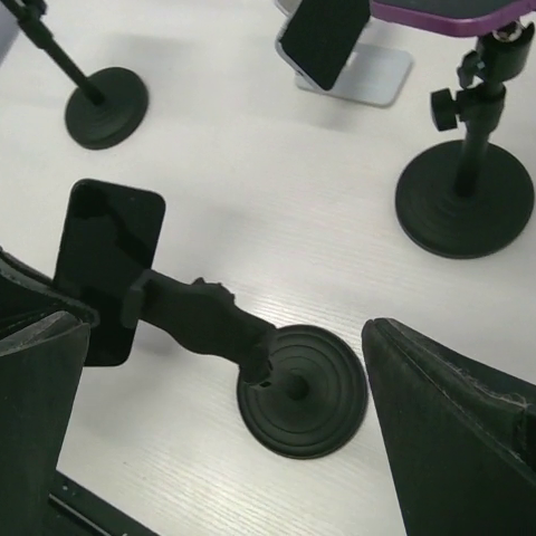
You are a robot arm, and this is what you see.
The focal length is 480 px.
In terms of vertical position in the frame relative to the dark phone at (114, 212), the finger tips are further down.
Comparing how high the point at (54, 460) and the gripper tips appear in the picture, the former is lower.
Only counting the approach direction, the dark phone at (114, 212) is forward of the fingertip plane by 7 in.
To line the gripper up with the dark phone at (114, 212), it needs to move 3 in left.
